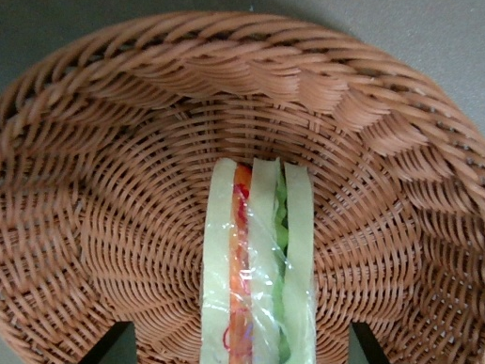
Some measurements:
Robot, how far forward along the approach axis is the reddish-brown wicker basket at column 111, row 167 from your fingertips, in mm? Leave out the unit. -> 55
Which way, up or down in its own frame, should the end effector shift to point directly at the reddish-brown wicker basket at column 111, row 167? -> up
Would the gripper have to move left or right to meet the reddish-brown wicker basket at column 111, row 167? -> left
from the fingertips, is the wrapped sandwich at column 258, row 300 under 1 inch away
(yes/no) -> Yes.
